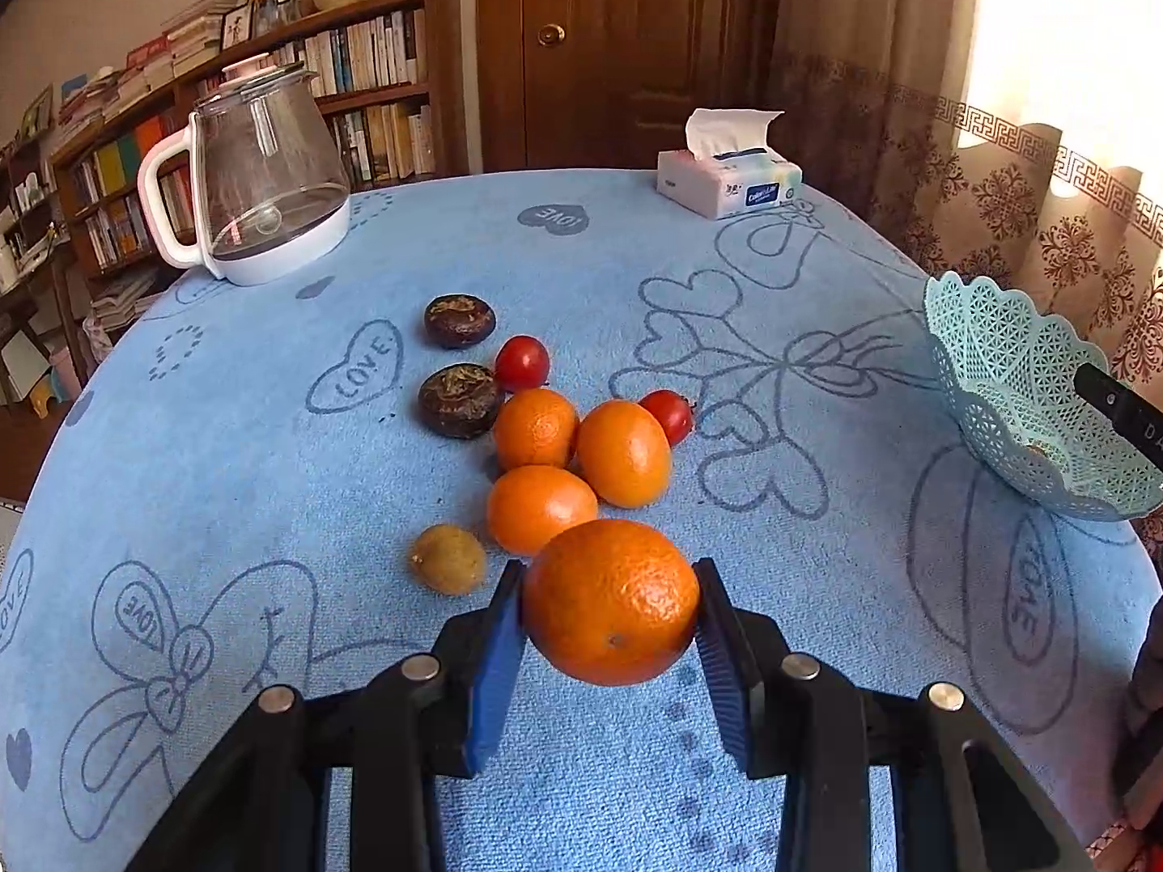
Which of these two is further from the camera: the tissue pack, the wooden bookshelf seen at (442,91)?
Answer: the wooden bookshelf
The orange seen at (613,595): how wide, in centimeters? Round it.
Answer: 4cm
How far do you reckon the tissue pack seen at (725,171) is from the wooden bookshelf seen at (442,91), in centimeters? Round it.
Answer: 98cm
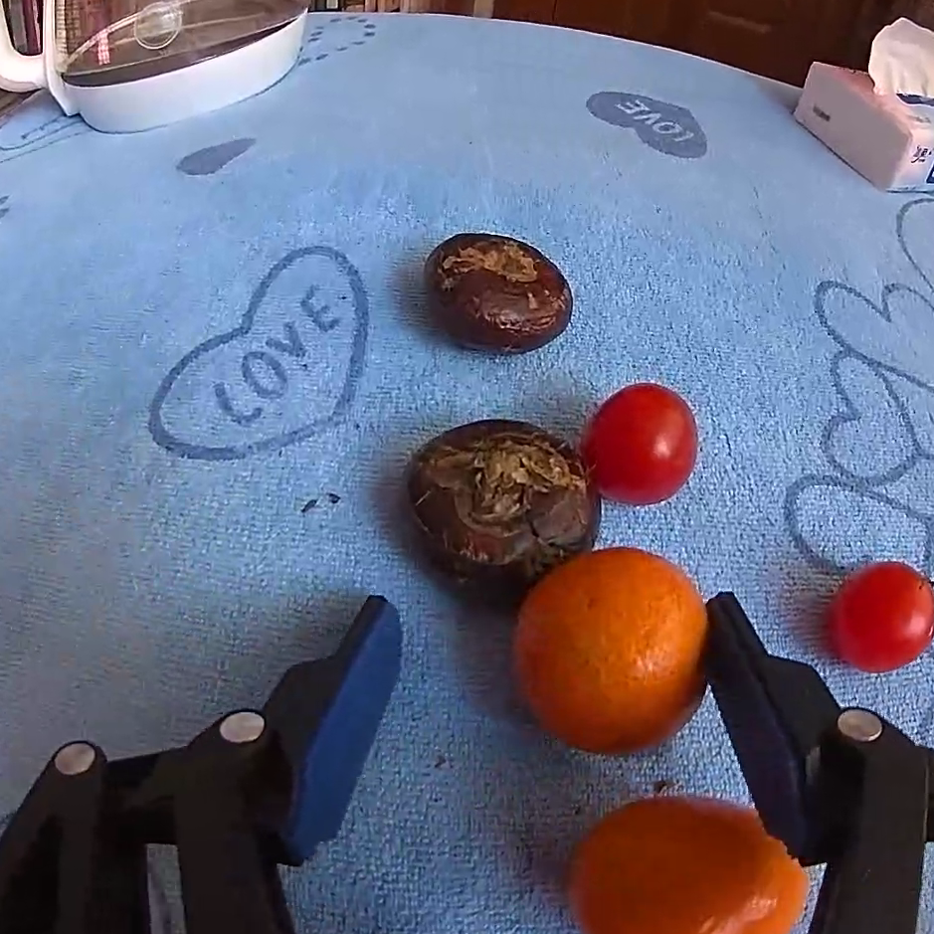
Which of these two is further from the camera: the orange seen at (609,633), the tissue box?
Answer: the tissue box
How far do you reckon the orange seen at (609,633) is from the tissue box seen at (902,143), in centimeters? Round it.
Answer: 33cm
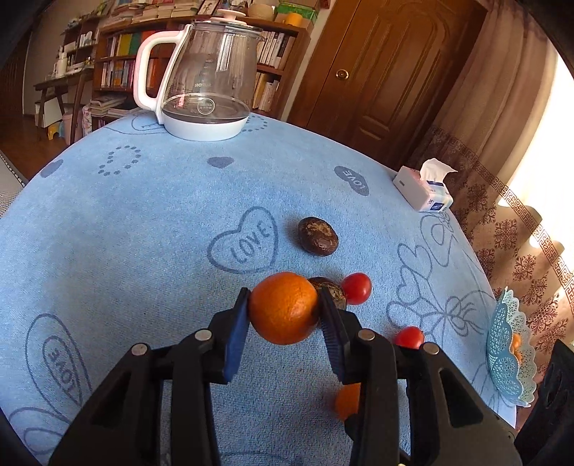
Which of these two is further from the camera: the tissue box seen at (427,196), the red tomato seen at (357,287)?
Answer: the tissue box
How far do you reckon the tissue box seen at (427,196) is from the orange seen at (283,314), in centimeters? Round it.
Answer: 37cm
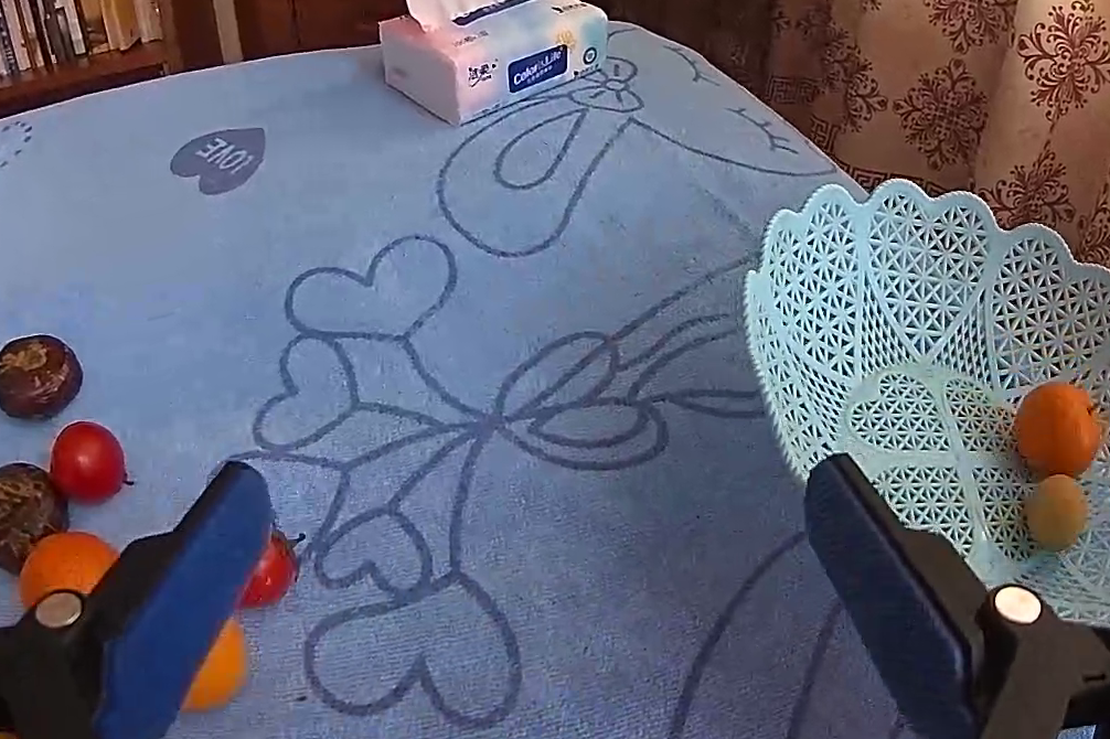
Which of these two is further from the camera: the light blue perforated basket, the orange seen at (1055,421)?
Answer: the light blue perforated basket
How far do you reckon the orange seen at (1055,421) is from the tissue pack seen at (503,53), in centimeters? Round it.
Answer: 35cm
